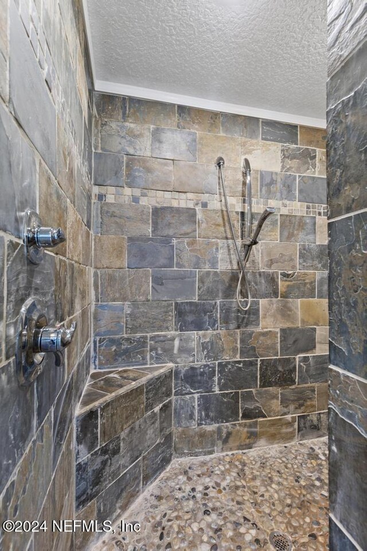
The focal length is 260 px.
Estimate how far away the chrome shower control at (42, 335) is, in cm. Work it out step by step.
Endpoints: (29, 298), (29, 383)
Physical size ≈ 18.1 cm
Apparent size = 383 - 298 = 85 px
Distance from the camera = focal length * physical size / apparent size = 260 * 18.1 / 85 = 55.4 cm
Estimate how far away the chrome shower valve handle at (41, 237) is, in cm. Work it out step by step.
Endpoints: (35, 211), (35, 264)
Physical size ≈ 11.3 cm
Apparent size = 264 - 211 = 53 px
Distance from the camera = focal length * physical size / apparent size = 260 * 11.3 / 53 = 55.4 cm
